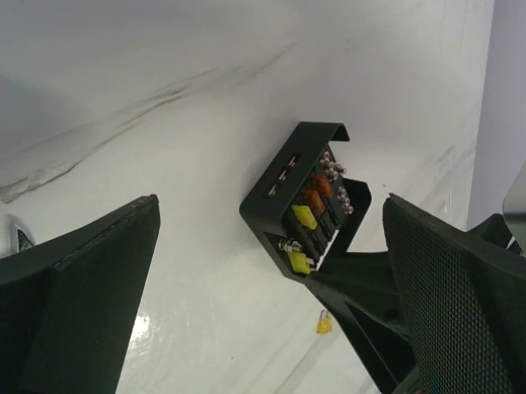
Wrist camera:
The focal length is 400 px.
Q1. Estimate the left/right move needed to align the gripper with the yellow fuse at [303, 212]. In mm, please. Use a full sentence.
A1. Lining my fingers up with the yellow fuse at [303, 212] takes a sideways move of 26 millimeters right.

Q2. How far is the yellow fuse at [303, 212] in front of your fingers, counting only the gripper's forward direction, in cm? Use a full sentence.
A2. Along the gripper's pointing direction, the yellow fuse at [303, 212] lies ahead of the fingertips by 4.8 centimeters.

